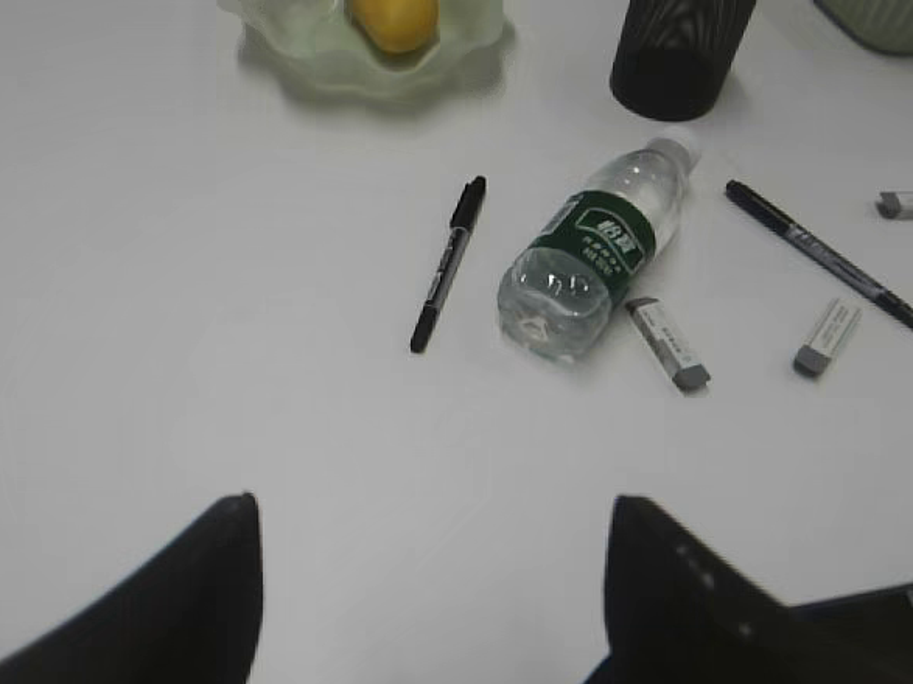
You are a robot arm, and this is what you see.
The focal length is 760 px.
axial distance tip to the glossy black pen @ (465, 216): 367 mm.
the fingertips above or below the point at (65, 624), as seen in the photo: Above.
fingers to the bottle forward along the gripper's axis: 276 mm.
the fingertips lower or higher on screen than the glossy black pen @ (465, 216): Lower.
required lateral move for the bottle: Right.
